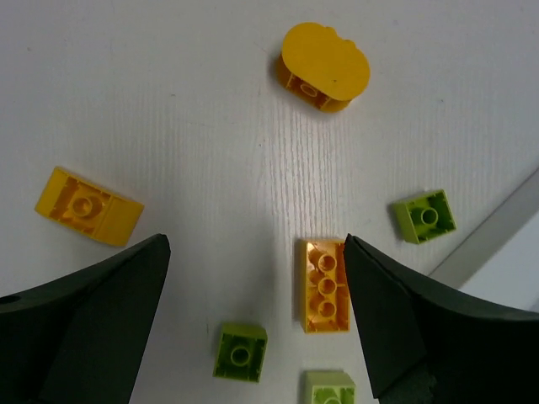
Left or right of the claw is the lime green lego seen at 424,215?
right
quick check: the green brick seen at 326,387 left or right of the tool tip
right
